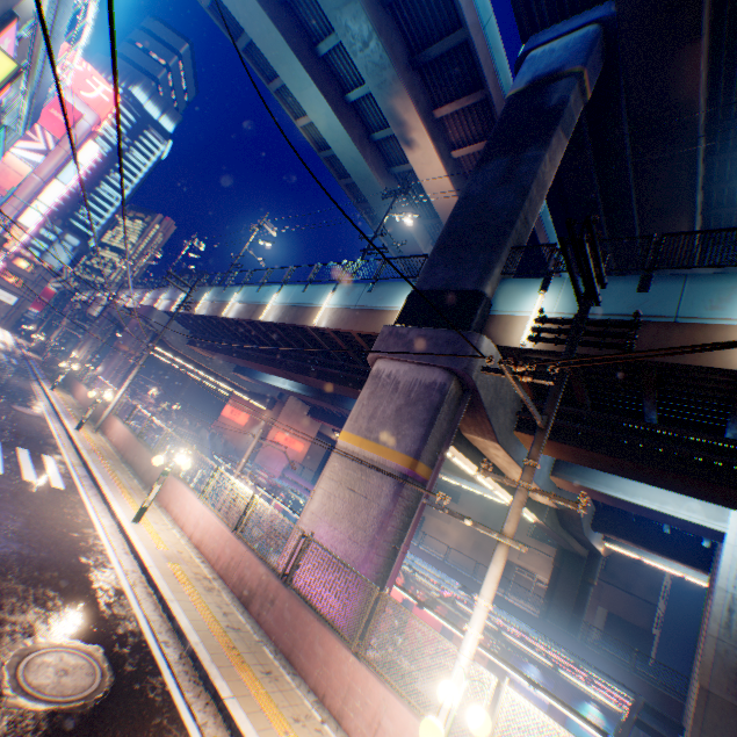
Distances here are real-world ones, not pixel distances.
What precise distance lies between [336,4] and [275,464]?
1589 inches

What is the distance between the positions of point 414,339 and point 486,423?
3.59 meters

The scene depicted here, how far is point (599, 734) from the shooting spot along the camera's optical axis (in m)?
11.1

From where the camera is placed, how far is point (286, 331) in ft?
71.4

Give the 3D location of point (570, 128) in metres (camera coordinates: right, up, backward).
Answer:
(8.13, 9.66, -14.97)

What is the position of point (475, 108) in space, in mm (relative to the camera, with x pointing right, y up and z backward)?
(6057, 14725, -21083)

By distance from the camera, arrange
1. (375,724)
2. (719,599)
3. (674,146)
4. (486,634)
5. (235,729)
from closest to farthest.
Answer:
(235,729)
(375,724)
(719,599)
(674,146)
(486,634)

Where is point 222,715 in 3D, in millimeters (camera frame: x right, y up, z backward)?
(-2281, -5418, -5784)

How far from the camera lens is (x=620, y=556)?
39339 mm

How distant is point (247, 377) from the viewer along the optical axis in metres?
38.0

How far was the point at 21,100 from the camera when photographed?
47.9ft

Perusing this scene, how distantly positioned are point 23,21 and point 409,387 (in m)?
15.9

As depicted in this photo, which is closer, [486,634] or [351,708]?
[351,708]

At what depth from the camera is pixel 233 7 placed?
795 inches

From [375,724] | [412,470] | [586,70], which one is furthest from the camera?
[586,70]

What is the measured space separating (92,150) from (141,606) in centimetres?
6009

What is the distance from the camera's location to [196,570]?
9.79 meters

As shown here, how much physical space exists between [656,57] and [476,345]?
613 inches

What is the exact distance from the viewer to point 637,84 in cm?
1641

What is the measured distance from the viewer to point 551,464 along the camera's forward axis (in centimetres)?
1706

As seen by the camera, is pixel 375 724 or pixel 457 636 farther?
pixel 457 636

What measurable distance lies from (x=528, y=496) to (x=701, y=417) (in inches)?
431

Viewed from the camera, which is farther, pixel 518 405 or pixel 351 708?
pixel 518 405
